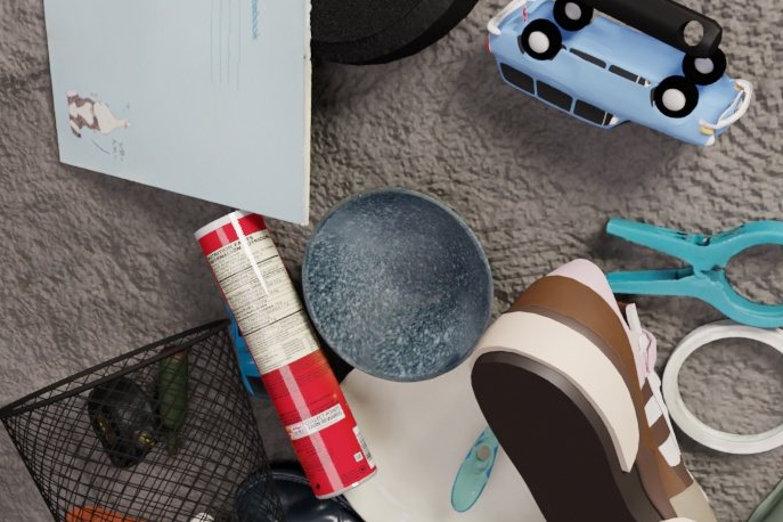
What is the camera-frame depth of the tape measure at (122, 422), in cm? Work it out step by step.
Edge pixels: (101, 383), (143, 459)
Physical size parallel to the image plane ≈ 7.4 cm
Size in pixels = √((143 − 101)² + (459 − 383)²) = 87 px
Focal length ≈ 1050 px
Distance = focal length × physical size ÷ size in pixels = 1050 × 7.4 ÷ 87 = 89.3 cm
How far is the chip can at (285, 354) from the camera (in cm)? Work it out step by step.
Edge pixels: (224, 215), (350, 489)
Physical size parallel to the image plane ≈ 22.2 cm
Size in pixels = √((350 − 224)² + (489 − 215)²) = 302 px
Distance = focal length × physical size ÷ size in pixels = 1050 × 22.2 ÷ 302 = 77.2 cm
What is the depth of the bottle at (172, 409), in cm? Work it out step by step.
Edge pixels: (173, 354), (172, 454)
Physical size parallel to the image plane ≈ 8.5 cm
Size in pixels = √((173 − 172)² + (454 − 354)²) = 100 px
Distance = focal length × physical size ÷ size in pixels = 1050 × 8.5 ÷ 100 = 89.2 cm
